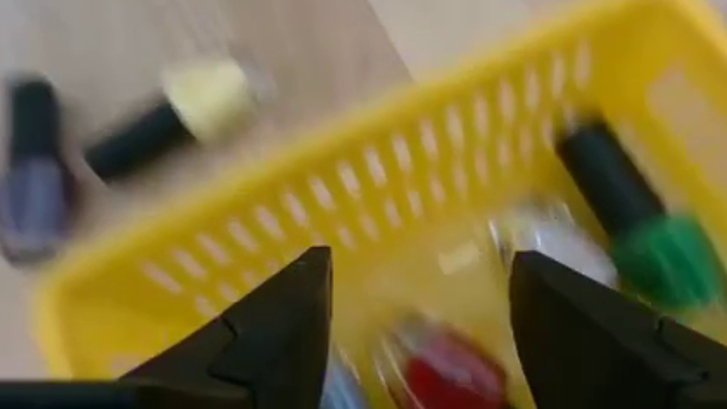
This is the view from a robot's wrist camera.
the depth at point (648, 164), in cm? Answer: 14.1
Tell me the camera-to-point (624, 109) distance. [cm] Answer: 13.9
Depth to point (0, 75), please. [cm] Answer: 20.3
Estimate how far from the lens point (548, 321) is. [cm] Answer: 8.7
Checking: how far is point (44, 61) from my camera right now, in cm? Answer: 20.3
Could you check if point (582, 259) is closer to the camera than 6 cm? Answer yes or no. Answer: no
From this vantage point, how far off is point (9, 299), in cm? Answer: 17.6
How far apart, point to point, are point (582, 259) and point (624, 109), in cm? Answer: 3.9
